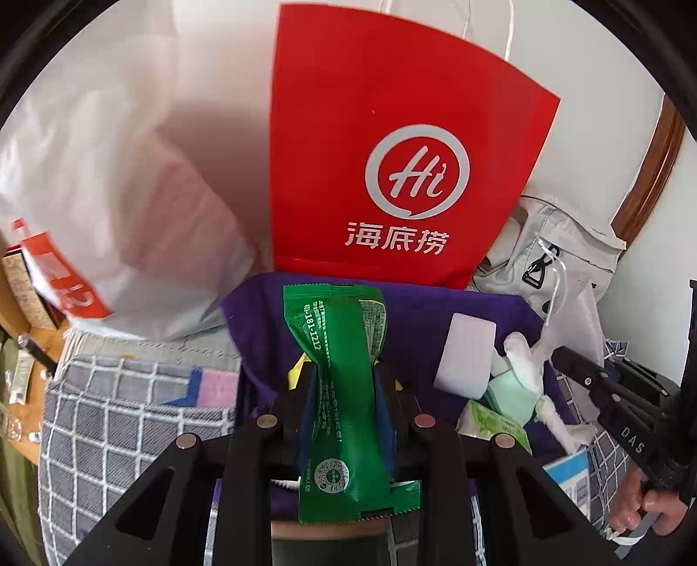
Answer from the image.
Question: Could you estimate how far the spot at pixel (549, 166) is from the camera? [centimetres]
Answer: Approximately 28.6 cm

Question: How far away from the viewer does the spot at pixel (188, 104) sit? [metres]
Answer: Approximately 0.192 m

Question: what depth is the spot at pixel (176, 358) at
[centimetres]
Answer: Approximately 21.6 cm

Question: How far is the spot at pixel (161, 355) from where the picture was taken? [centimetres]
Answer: Approximately 21.2 cm

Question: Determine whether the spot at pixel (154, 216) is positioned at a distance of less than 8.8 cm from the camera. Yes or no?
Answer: No

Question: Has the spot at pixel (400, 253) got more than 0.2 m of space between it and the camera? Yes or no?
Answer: Yes

